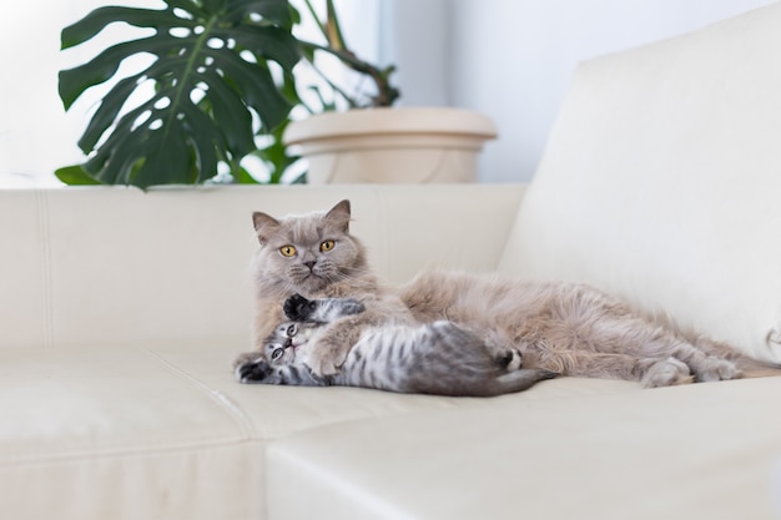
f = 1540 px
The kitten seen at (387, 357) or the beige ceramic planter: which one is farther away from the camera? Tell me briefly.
The beige ceramic planter sits farther back.
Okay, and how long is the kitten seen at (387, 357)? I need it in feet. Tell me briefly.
It measures roughly 1.0 ft.
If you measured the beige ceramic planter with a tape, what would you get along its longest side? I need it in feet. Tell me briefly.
Around 1.1 ft long.
